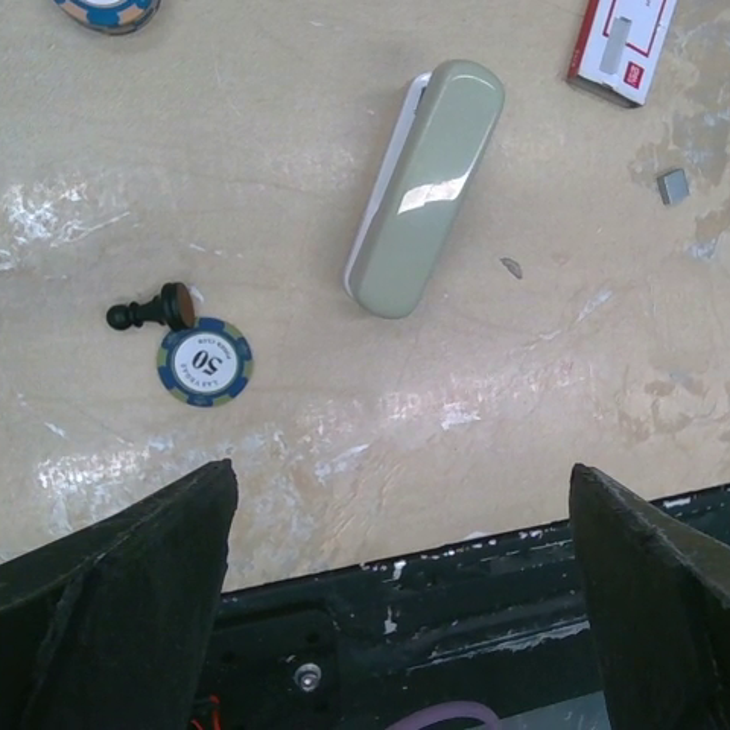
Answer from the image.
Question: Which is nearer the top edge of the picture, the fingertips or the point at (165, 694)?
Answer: the fingertips

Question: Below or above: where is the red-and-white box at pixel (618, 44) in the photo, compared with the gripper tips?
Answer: above

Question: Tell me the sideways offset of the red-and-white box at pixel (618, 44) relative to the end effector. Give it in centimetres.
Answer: right: 9.2 centimeters

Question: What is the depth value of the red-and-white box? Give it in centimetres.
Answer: 30.0 centimeters

